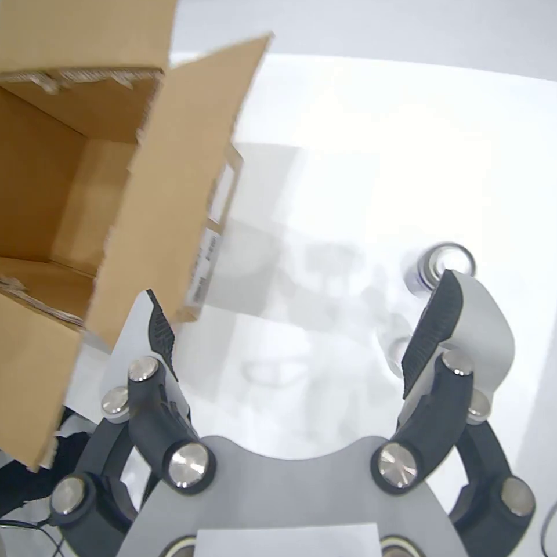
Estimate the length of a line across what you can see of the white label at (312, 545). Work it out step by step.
Real size ≈ 3.1 cm
Edge pixels: (195, 545), (379, 545)
Apparent size = 379 − 195 = 184 px
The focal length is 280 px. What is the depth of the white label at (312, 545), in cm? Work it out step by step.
Distance = focal length × real size ÷ apparent size = 280 × 3.1 ÷ 184 = 4.7 cm
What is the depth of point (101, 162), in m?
0.432
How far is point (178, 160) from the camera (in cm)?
20.0
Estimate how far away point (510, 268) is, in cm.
29.7
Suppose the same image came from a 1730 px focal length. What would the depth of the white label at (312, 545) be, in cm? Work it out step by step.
Distance = focal length × real size ÷ apparent size = 1730 × 3.1 ÷ 184 = 29.1 cm
